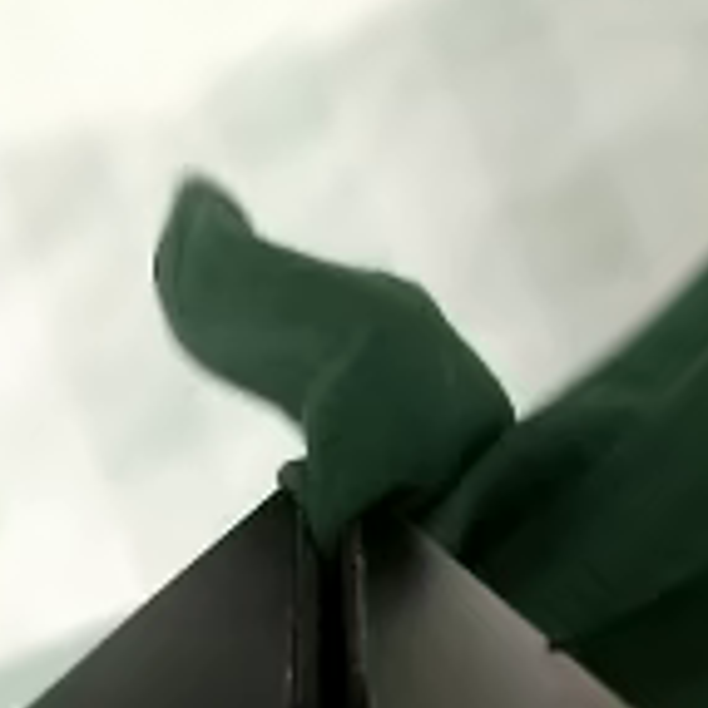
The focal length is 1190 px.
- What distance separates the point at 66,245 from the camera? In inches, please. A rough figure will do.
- 16in
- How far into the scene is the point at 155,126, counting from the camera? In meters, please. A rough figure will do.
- 0.41m
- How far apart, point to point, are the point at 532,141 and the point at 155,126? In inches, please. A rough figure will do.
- 5in
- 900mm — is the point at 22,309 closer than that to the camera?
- yes
